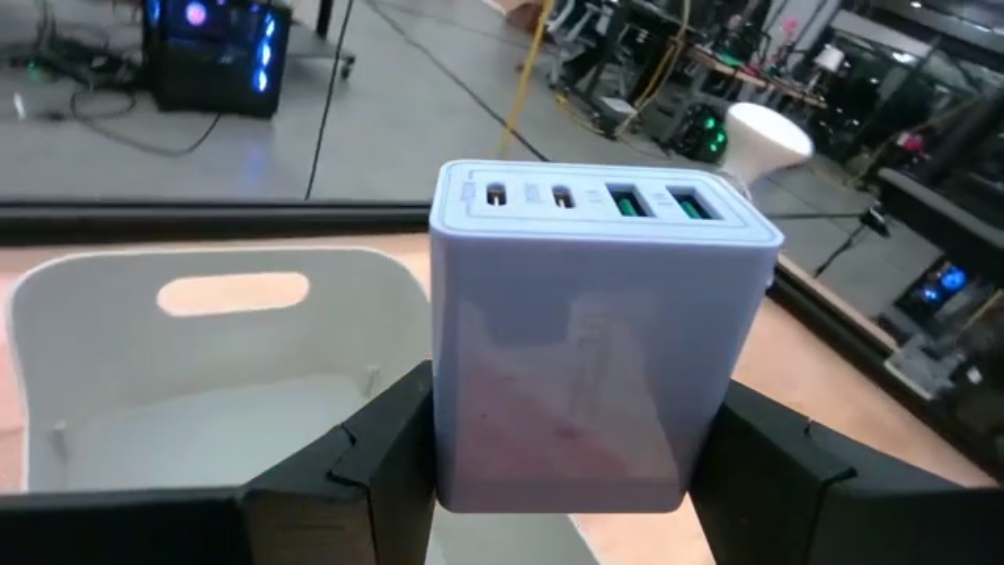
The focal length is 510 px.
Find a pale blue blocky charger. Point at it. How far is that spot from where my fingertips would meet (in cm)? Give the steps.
Where the fingertips would meet: pixel (553, 376), depth ≈ 11.0 cm
Pale blue blocky charger: pixel (593, 339), depth ≈ 7.2 cm
Forward = object depth - fingertip depth = 7.2 - 11.0 = -3.8 cm
Right of the fingertips ≈ 0.2 cm
Down from the fingertips ≈ -1.2 cm
Distance = √(forward² + right² + down²) = √((-3.8)² + 0.2² + (-1.2)²) = 4.0 cm
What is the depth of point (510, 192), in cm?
7.3
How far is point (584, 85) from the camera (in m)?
4.560
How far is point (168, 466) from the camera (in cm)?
20.8
